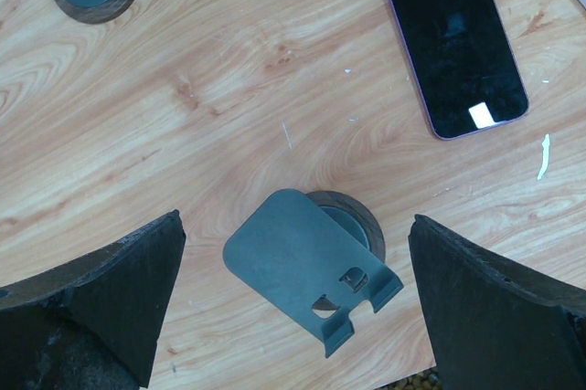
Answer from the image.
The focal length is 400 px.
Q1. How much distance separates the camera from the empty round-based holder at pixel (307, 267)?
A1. 25 centimeters

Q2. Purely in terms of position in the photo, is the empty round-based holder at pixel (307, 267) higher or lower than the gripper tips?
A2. lower

